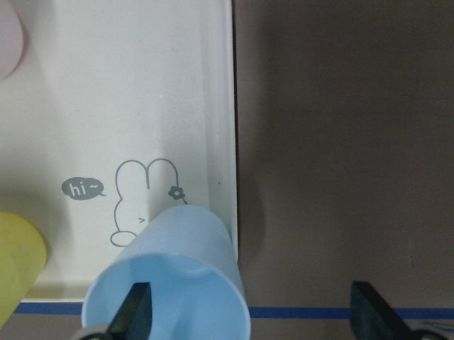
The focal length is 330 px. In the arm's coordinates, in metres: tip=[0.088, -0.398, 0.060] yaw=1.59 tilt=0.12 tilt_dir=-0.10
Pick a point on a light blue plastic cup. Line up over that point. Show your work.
Light blue plastic cup: pixel (183, 254)
Where the gripper would land: (248, 229)
Error right in the image ≈ -0.033 m
Error up in the image ≈ 0.023 m, ignoring height (the point only appears below the landing spot because of the viewpoint)
Image right, in the arm's axes = (cos(yaw), sin(yaw)) = (cos(1.59), sin(1.59)) = (-0.019, 1.000)
Image up, in the arm's axes = (-sin(yaw), cos(yaw)) = (-1.000, -0.019)
Move = error right × image right + error up × image up = -0.033 × (-0.019, 1.000) + 0.023 × (-1.000, -0.019) = (-0.022, -0.033) m
Target = tip + move = (0.088, -0.398) + (-0.022, -0.033) = (0.066, -0.431) m
Distance to move = √((-0.022)² + (-0.033)²) = 0.040 m
Lined up to begin with (within 0.02 m)? 0.040 ≥ 0.02, so no
